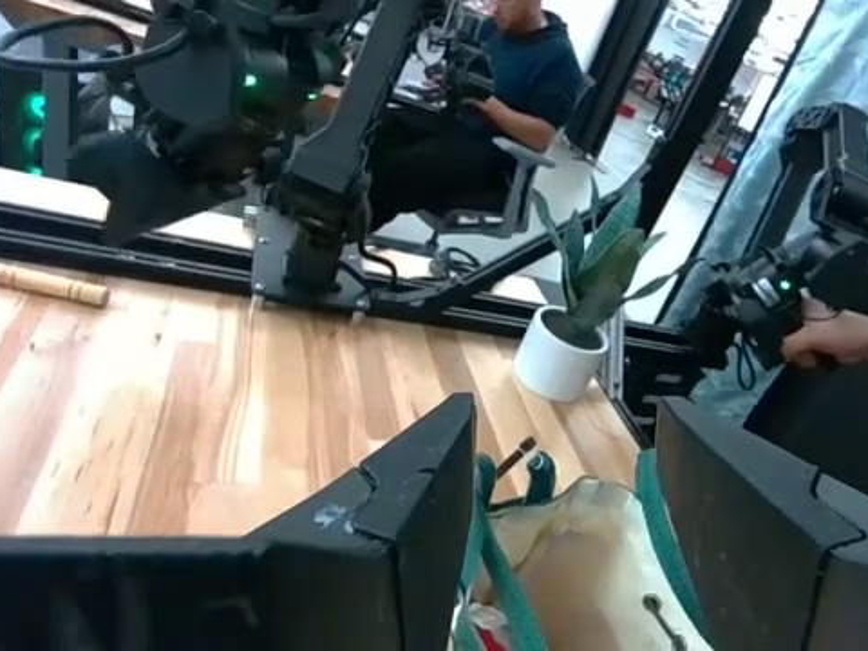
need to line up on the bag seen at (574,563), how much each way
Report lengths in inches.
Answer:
right 1.0, down 7.9
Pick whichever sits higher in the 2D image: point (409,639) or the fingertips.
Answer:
The fingertips
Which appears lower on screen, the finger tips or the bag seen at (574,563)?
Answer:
The bag seen at (574,563)
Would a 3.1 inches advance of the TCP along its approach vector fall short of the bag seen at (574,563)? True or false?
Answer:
True
